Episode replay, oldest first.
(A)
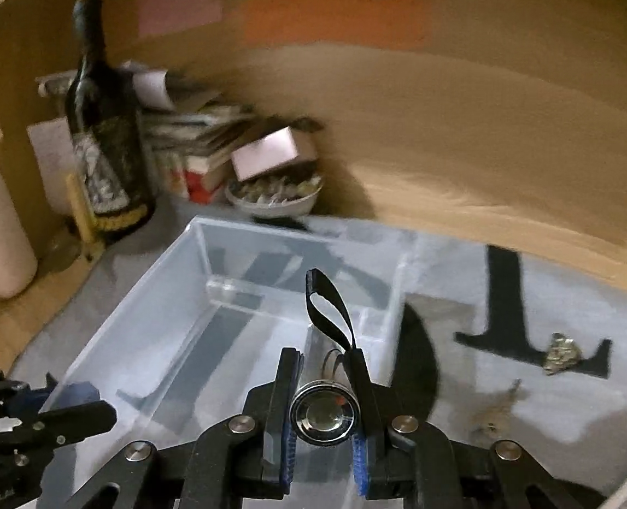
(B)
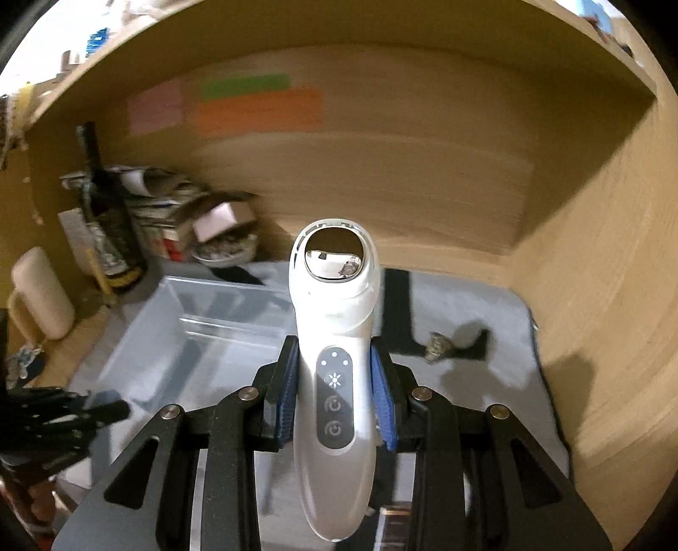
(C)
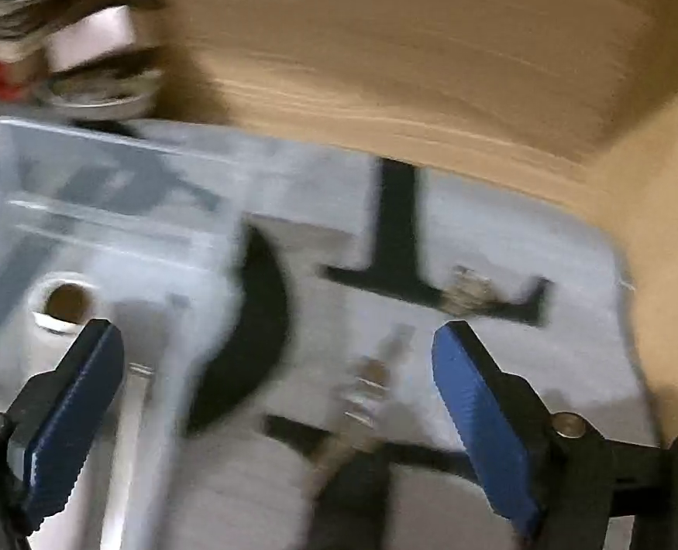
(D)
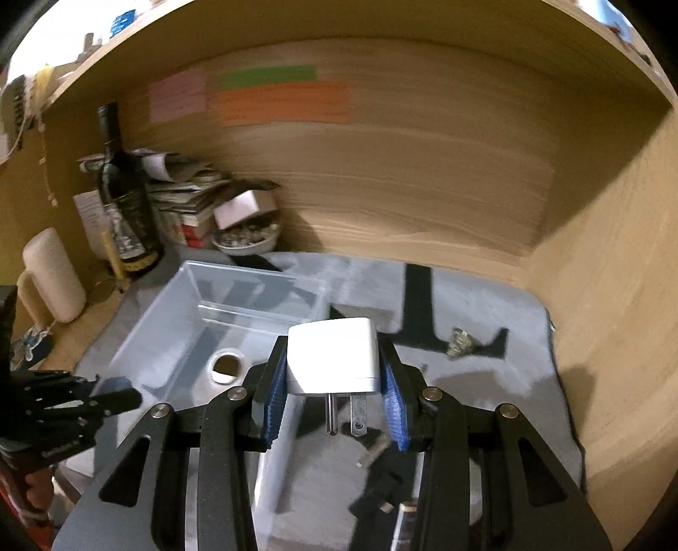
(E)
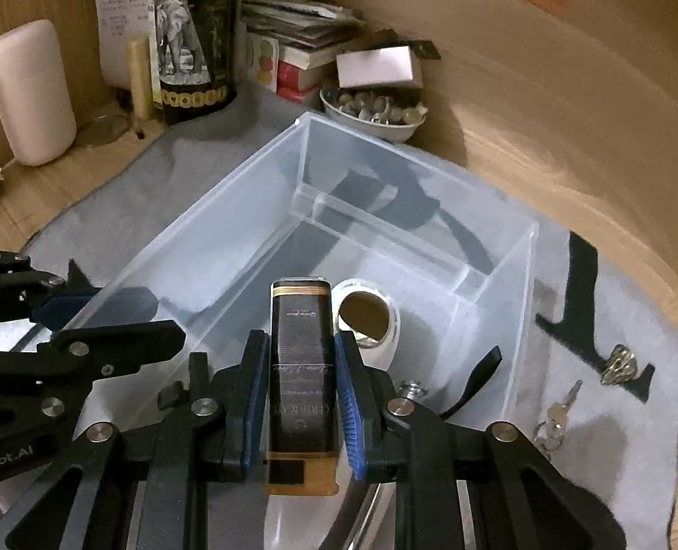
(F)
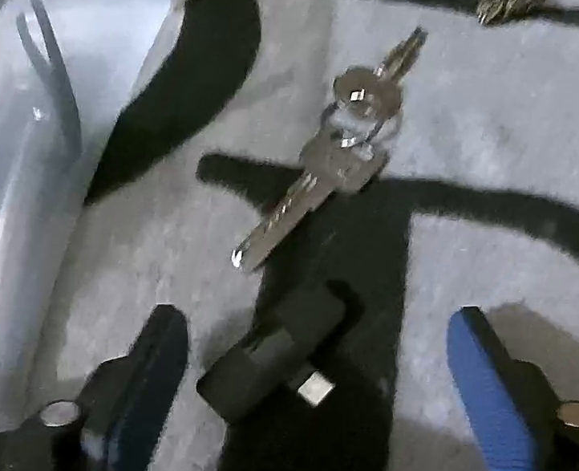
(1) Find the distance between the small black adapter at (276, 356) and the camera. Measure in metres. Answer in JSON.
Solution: {"value_m": 0.126}
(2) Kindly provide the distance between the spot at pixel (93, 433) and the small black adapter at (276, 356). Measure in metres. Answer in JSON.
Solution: {"value_m": 0.061}
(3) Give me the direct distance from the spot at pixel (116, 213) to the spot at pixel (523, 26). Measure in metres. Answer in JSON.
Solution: {"value_m": 0.187}
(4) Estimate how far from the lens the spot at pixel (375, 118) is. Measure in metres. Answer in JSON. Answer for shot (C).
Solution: {"value_m": 0.417}
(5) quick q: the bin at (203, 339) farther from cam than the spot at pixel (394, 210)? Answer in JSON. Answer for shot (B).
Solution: {"value": false}
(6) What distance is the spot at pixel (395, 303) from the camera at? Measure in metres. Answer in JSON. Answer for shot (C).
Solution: {"value_m": 0.301}
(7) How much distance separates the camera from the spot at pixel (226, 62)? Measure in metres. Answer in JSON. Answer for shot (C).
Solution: {"value_m": 0.387}
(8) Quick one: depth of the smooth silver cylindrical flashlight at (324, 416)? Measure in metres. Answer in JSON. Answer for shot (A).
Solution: {"value_m": 0.082}
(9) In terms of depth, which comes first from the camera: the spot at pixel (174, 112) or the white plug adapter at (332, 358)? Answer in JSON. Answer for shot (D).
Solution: {"value": "white plug adapter at (332, 358)"}
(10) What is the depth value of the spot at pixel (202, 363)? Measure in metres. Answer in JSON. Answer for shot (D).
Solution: {"value_m": 0.244}
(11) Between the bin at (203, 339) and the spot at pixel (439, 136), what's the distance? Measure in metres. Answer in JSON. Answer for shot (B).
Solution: {"value_m": 0.399}
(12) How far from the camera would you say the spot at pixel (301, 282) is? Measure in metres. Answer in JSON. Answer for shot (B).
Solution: {"value_m": 0.109}
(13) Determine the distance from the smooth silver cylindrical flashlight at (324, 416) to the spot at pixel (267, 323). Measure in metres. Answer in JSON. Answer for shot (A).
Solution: {"value_m": 0.188}
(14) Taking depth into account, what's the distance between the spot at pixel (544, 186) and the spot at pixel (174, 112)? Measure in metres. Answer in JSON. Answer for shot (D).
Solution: {"value_m": 0.625}
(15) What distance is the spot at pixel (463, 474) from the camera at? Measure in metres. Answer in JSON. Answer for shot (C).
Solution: {"value_m": 0.230}
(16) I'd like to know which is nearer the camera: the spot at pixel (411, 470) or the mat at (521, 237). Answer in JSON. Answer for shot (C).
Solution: {"value": "spot at pixel (411, 470)"}
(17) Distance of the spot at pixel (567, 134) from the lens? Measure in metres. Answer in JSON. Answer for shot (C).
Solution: {"value_m": 0.405}
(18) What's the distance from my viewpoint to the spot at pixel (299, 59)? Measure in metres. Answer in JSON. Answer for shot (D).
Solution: {"value_m": 0.262}
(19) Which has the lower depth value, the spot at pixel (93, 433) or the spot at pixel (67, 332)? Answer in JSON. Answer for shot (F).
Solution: {"value": "spot at pixel (93, 433)"}
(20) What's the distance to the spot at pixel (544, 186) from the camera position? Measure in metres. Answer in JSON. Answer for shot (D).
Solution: {"value_m": 0.276}
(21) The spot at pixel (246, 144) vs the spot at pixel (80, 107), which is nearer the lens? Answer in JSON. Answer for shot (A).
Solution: {"value": "spot at pixel (80, 107)"}
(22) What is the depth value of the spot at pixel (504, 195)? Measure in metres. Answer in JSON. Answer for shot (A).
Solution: {"value_m": 0.341}
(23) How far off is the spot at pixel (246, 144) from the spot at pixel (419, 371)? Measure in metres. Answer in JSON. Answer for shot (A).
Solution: {"value_m": 0.276}
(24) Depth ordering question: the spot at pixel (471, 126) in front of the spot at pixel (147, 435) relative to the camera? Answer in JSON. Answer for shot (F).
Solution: {"value": false}
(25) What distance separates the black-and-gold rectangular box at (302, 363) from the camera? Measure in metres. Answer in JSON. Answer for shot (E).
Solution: {"value_m": 0.113}
